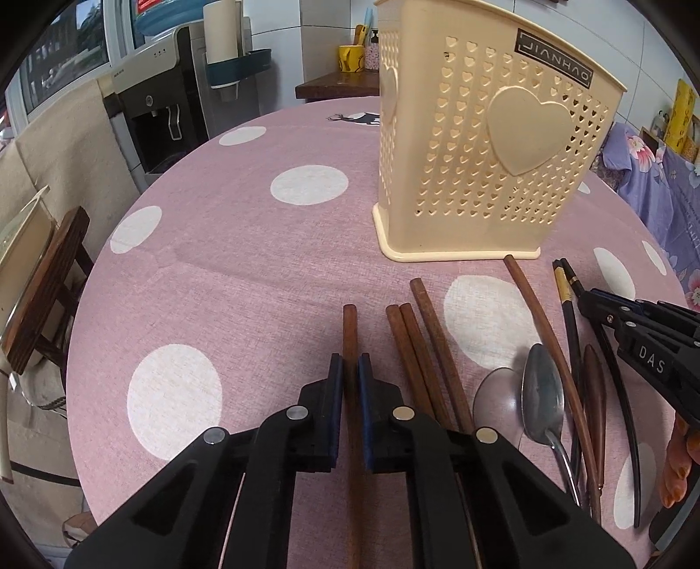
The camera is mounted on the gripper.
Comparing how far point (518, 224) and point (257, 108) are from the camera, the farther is point (257, 108).
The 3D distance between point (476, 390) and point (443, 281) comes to 7 cm.
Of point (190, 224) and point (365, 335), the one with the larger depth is point (190, 224).
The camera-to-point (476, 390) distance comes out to 12 cm.
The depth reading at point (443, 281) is 16 cm.
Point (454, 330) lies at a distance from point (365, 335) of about 5 cm.
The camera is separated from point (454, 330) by 14 cm.
